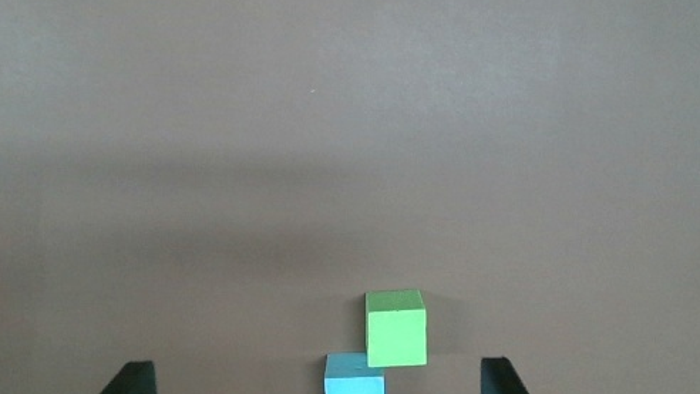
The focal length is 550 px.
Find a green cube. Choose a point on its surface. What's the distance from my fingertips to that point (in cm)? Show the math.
Where the fingertips would meet: at (319, 366), depth ≈ 16.4 cm
Green cube: at (396, 313), depth ≈ 55.6 cm
Forward = object depth - fingertip depth = 55.6 - 16.4 = 39.2 cm
Right of the fingertips ≈ 5.1 cm
Down from the fingertips ≈ 8.9 cm
Straight-line distance = sqrt(forward^2 + right^2 + down^2) = sqrt(39.2^2 + 5.1^2 + 8.9^2) = 40.5 cm
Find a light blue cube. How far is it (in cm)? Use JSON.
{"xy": [354, 384], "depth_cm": 56.5}
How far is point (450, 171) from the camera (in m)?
0.60
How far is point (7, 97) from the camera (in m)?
0.59
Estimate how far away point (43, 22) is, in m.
0.58
